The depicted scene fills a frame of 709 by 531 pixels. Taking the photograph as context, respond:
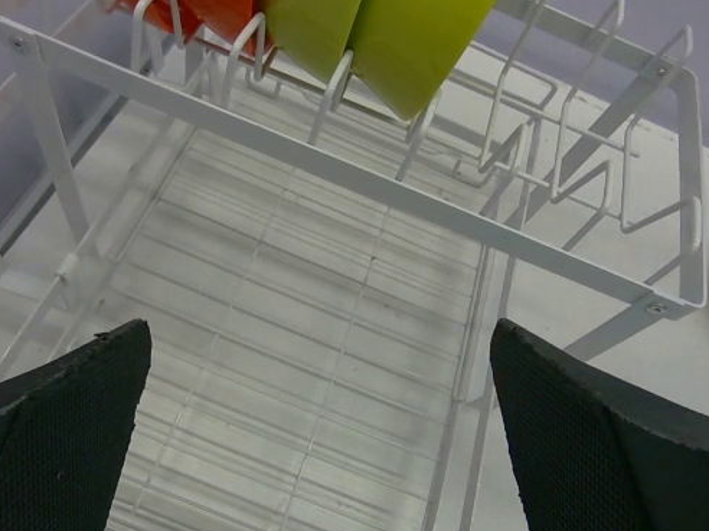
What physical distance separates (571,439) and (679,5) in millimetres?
630

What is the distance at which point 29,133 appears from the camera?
1.481 feet

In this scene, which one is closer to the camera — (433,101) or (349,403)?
(433,101)

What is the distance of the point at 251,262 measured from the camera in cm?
45.9

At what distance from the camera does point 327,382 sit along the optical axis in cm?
42.7

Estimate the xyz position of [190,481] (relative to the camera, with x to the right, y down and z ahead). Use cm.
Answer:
(-11.0, 14.5, 37.2)

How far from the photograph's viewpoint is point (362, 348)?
0.446 meters

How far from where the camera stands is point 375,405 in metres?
0.427

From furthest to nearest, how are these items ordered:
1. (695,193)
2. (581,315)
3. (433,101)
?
(581,315) → (695,193) → (433,101)

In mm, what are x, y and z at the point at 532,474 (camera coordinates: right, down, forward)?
(37, 44, 117)

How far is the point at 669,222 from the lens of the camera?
59.4cm

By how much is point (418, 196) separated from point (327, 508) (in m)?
0.260

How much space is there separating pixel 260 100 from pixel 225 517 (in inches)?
14.60

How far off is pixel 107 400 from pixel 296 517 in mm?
292

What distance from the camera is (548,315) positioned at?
1.649 ft

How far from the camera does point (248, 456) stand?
388 millimetres

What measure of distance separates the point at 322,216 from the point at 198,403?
19.1 centimetres

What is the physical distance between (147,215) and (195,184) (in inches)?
1.92

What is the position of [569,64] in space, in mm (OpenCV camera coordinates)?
(250, -235, 654)

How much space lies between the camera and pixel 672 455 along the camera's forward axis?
68 mm

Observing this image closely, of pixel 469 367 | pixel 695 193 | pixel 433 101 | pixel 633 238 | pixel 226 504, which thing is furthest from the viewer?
pixel 633 238

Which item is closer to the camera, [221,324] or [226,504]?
[226,504]

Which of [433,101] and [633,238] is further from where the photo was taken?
[633,238]
